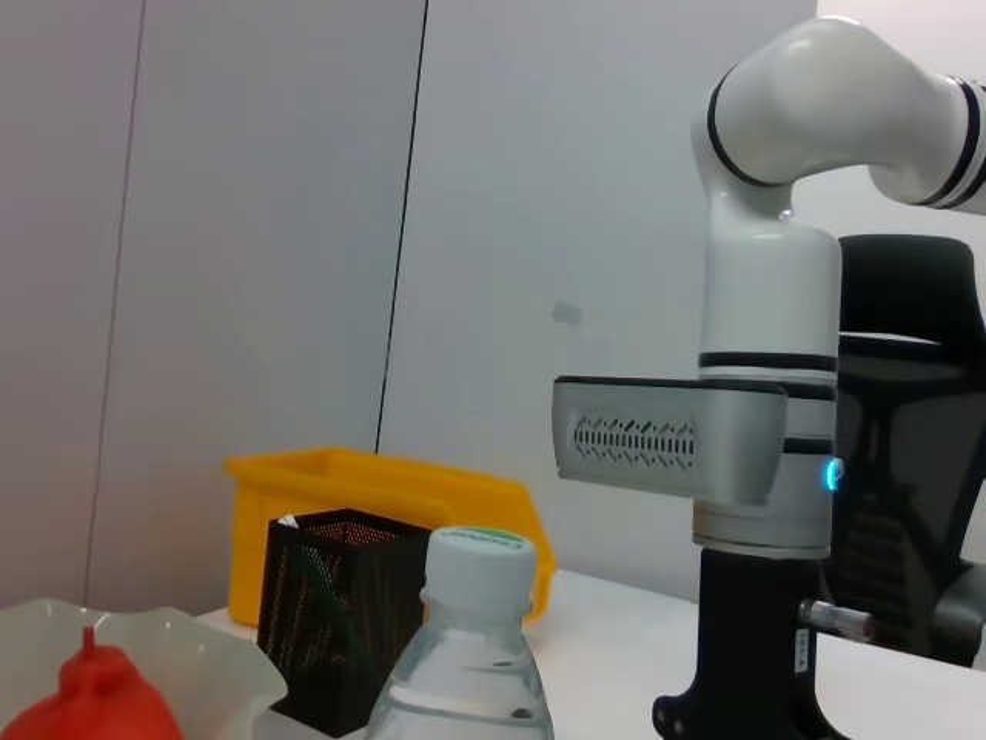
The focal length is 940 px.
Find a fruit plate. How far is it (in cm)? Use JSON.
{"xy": [217, 682], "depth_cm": 48.8}
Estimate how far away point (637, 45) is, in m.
0.932
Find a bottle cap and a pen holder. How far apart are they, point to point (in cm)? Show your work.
Bottle cap: pixel (478, 569), depth ≈ 25.9 cm
Pen holder: pixel (344, 574), depth ≈ 52.1 cm
Difference in the image plane ≈ 9.4 cm
Depth difference = 52.1 - 25.9 = 26.2 cm
Total distance = √(difference in the image plane² + depth difference²) = √(9.4² + 26.2²) = 27.8 cm
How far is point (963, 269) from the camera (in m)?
1.613
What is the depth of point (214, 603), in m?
0.784
